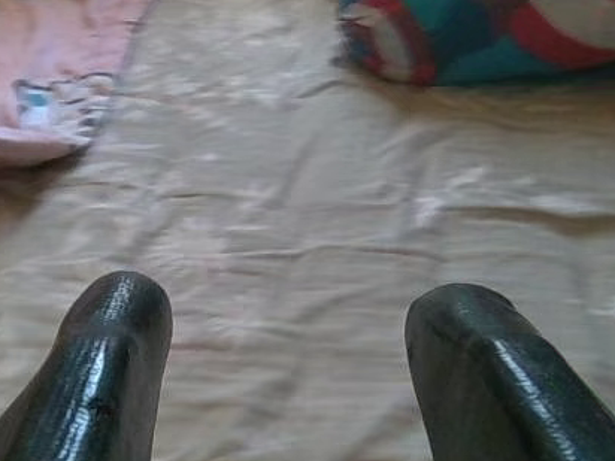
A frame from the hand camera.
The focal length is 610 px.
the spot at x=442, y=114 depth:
836 millimeters.
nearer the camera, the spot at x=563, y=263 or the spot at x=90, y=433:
The spot at x=90, y=433.
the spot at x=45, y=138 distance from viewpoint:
635 millimeters.
